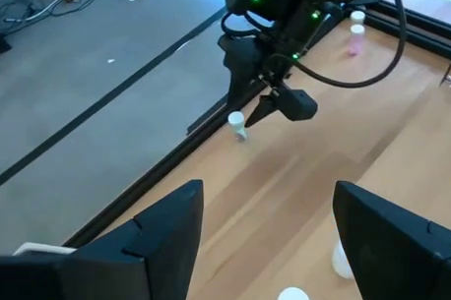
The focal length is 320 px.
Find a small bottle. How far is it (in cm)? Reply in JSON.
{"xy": [357, 30], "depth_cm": 64.0}
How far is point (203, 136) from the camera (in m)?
0.605
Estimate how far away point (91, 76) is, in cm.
209.1
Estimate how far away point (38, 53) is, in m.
2.315
